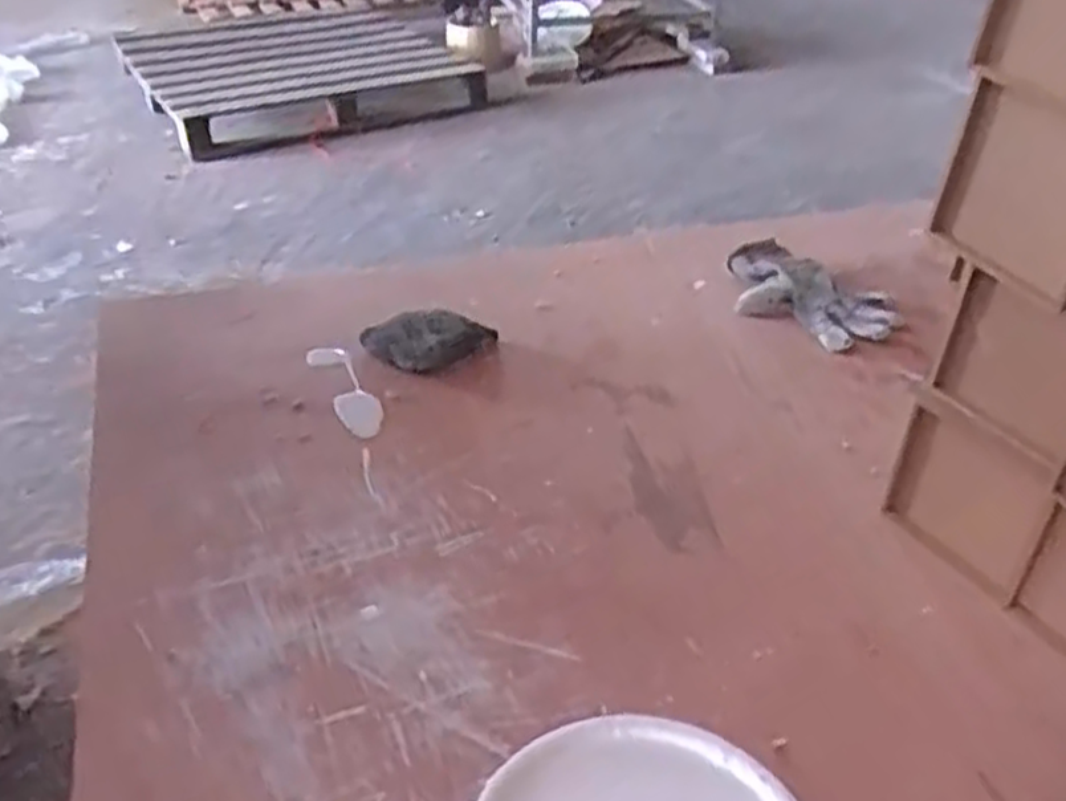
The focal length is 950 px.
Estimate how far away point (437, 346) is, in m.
0.863
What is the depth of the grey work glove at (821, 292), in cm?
97.2
